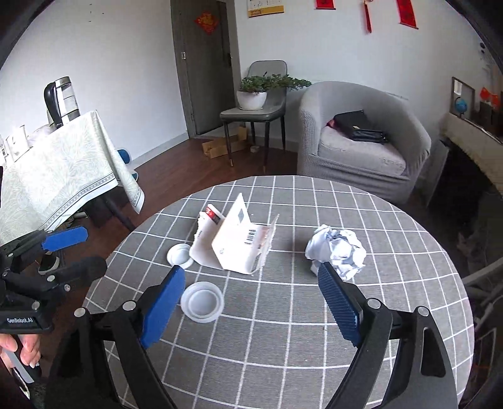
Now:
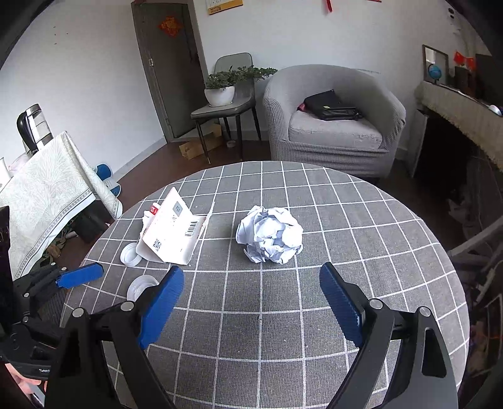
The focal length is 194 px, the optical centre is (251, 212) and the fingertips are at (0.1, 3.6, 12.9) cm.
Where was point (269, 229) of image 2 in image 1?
[343, 250]
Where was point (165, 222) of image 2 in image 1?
[231, 228]
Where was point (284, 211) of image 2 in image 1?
[352, 233]
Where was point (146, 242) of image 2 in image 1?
[214, 248]
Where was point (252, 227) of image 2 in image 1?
[324, 245]
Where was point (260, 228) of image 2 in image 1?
[335, 247]
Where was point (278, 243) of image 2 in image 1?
[348, 262]
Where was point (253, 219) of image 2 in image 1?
[323, 237]
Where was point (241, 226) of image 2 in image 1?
[312, 243]
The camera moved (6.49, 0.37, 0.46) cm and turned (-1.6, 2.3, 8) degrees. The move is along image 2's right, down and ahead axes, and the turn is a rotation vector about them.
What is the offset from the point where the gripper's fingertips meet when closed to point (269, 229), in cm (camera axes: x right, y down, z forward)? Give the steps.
In image 1: (343, 250)
Lens distortion: too large to triangulate
Depth: about 15.6 cm
Right of the camera = (x - centre x) * depth / focal length = (269 - 251) * 15.6 / 194 = 1.4 cm
Down from the camera = (y - centre y) * depth / focal length = (229 - 212) * 15.6 / 194 = 1.4 cm
From the fingertips = (right, down, depth) - fingertips = (1.4, 1.4, 15.6) - (0.1, 3.6, 12.9) = (1.3, -2.2, 2.7) cm
Between the fingers? no
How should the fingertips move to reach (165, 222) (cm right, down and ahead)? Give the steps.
In image 1: (231, 228)
Lens distortion: too large to triangulate
Depth: about 19.0 cm
Right of the camera: about -9.1 cm
Down from the camera: about 1.1 cm
From the fingertips = (right, down, depth) - fingertips = (-9.1, 1.1, 19.0) - (0.1, 3.6, 12.9) = (-9.2, -2.5, 6.1) cm
Between the fingers? no
